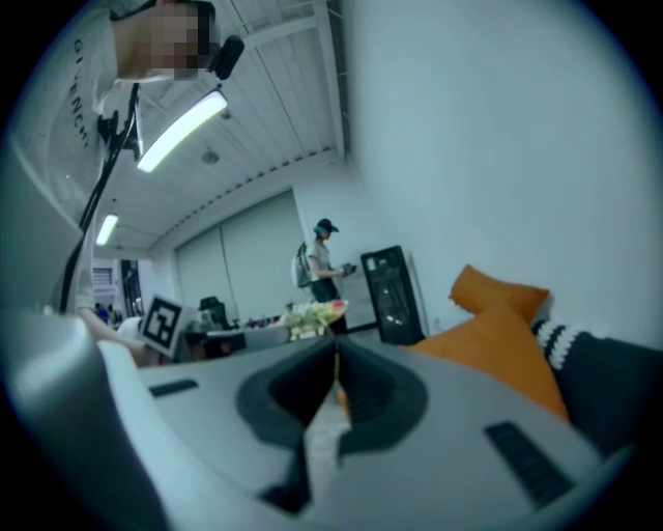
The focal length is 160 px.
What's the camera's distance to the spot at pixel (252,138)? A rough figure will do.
I'd say 5 ft.

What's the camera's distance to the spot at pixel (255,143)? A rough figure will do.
I'd say 6 ft.

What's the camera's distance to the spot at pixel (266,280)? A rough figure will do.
I'd say 8 ft.

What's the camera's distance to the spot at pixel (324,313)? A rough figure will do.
I'd say 3 ft.

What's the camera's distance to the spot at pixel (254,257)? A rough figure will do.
I'd say 8 ft.

